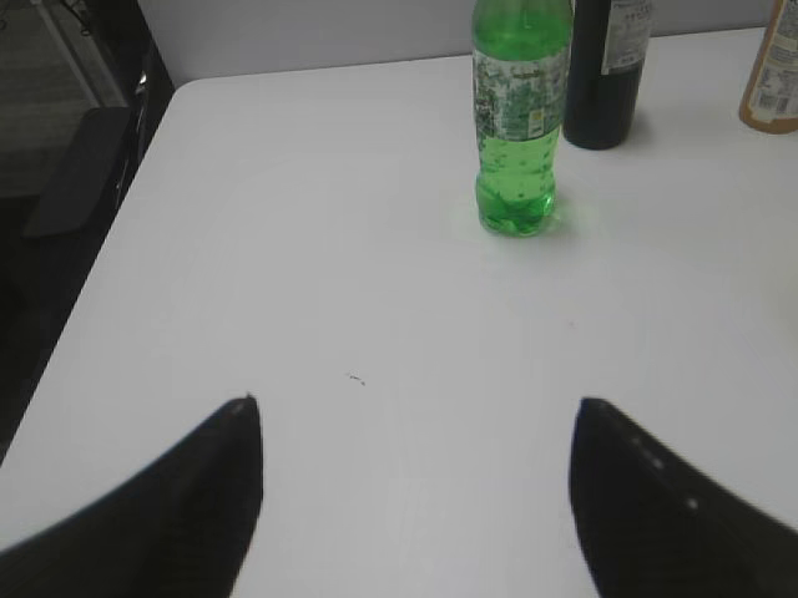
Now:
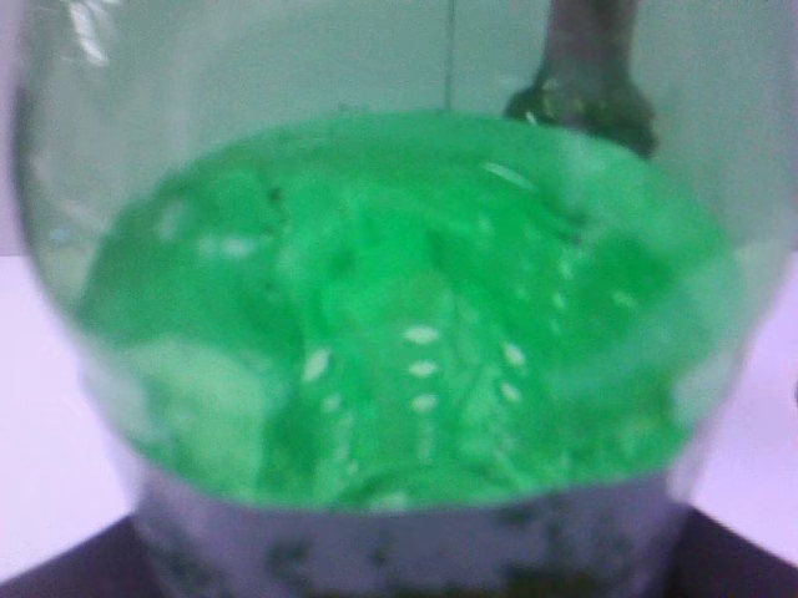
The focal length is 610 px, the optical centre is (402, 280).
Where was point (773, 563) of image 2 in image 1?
on the gripper
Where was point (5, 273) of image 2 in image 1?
[261, 89]
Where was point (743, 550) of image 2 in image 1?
on the gripper
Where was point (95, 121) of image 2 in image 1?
out of view
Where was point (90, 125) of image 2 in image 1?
out of view
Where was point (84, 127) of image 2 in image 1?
out of view
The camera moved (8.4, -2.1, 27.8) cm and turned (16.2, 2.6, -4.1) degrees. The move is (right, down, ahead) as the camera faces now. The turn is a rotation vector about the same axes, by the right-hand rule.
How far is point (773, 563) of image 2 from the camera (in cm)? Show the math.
Match in image 1: it moves with the camera, so can't triangulate
Depth ≈ 6.7 cm
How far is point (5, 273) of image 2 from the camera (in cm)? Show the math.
Match in image 1: (261, 89)
Lens distortion: small
Without the rotation = (261, 89) rotated by (-16.2, -2.6, 4.1) degrees = (246, 256)
Shift in x = 246 - 5 = 241 px
Pixels from centre = 246 - 402 = -156 px
Depth = (focal length · move right - pixels from centre · move ahead) / shift = (610 · 8.4 - (-156) · 27.8) / 241 = (5124 - (-4336.8)) / 241 = 9460.8 / 241 = 39.3 cm
